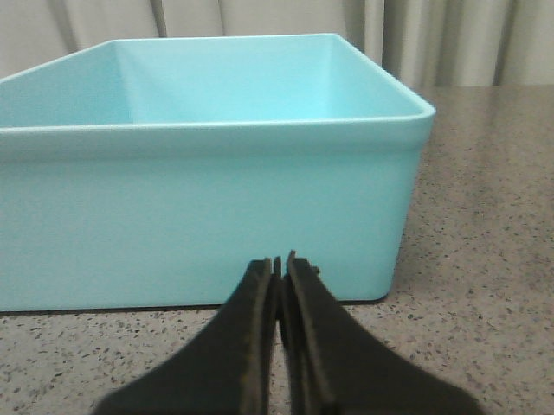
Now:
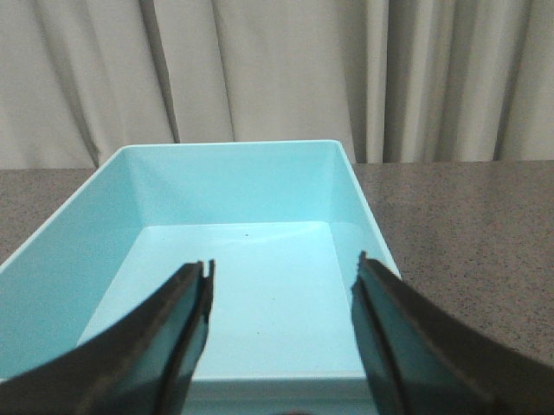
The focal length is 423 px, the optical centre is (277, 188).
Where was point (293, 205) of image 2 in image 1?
[288, 107]
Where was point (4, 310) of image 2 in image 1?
out of view
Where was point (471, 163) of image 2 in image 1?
[470, 88]
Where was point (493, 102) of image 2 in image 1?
[494, 21]
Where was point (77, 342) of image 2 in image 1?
hidden
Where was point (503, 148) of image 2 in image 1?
[503, 74]
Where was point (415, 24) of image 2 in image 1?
out of view
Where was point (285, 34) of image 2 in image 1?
out of view
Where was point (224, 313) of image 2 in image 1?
hidden
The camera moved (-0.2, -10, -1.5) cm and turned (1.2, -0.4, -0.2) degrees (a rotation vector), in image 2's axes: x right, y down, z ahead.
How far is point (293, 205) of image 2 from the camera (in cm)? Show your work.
In image 1: (288, 107)
Lens distortion: small
Corrected for the turn = (288, 107) rotated by (-1.2, 0.4, 0.2) degrees = (291, 116)
Disparity in y = 116 - 205 = -89 px
Pixels from centre = 116 - 188 = -72 px
Depth = (focal length × move down - pixels from centre × move ahead) / disparity = (423 × (-10) - (-72) × (-1.5)) / (-89) = (-4230 - 108) / (-89) = -4338 / (-89) = 48.7 cm
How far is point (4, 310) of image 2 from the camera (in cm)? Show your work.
In image 1: out of view, so can't triangulate
Depth ≈ 25.6 cm
